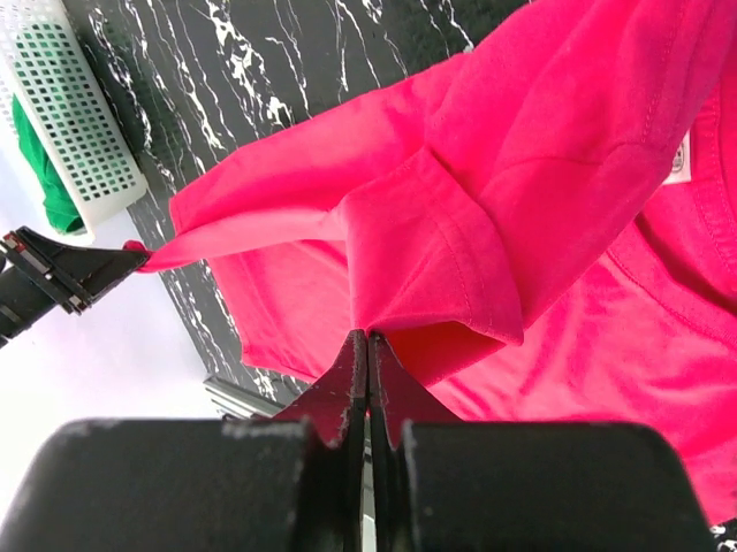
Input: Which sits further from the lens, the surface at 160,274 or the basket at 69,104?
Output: surface at 160,274
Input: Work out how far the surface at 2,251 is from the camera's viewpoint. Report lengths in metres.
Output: 0.435
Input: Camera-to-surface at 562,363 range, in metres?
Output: 0.302
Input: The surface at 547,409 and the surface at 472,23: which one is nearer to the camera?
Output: surface at 472,23
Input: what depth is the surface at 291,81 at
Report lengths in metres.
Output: 0.359
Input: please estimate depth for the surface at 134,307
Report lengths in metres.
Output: 0.857
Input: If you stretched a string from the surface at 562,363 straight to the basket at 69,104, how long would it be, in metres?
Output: 0.658
